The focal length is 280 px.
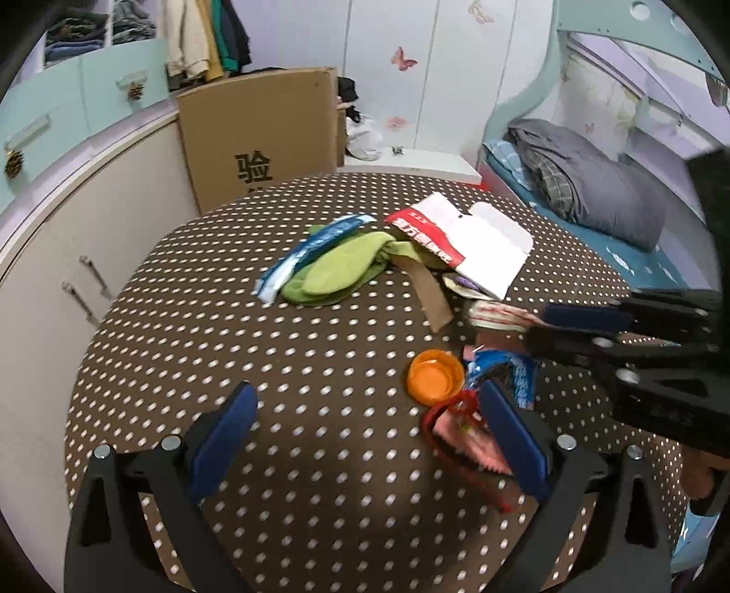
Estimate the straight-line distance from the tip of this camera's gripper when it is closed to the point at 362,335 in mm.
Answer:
47

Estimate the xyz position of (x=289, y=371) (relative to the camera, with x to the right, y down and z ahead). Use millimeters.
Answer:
(-44, 38, 155)

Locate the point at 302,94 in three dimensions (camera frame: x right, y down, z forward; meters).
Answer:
(-0.163, -0.532, 0.550)

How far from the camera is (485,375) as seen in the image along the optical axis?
146mm

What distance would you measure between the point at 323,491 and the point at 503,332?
12.7cm

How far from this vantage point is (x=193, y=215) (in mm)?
760

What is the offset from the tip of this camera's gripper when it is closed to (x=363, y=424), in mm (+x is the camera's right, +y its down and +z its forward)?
(-1, 28, 7)

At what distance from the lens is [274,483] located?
112 mm

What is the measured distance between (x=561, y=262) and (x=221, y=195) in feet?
2.91

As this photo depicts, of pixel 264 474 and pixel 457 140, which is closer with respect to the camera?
pixel 264 474

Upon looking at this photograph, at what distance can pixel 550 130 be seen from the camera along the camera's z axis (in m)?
1.00

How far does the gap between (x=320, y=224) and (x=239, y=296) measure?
102 millimetres

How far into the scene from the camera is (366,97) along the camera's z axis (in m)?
1.11

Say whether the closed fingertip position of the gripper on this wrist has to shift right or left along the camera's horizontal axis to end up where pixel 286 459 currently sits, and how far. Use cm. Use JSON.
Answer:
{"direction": "left", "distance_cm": 4.0}

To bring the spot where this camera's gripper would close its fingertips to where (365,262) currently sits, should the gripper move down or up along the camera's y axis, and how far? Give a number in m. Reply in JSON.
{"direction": "up", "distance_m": 0.062}

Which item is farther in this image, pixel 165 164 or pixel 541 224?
pixel 165 164

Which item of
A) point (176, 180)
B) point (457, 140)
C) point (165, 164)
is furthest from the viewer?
point (457, 140)

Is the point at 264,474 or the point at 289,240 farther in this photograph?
the point at 289,240

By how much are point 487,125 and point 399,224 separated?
1.49m

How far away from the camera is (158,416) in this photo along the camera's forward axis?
12.4 cm

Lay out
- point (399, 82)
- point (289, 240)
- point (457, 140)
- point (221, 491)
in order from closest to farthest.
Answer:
point (221, 491), point (289, 240), point (399, 82), point (457, 140)

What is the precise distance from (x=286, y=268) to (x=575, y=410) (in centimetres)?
22.4

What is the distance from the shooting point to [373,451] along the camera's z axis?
12.8 cm

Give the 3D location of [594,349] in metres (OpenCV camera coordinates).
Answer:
(0.100, 0.020, 0.092)

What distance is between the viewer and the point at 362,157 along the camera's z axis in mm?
1147

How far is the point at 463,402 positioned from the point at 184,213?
90.7 centimetres

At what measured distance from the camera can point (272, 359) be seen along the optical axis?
15.8cm
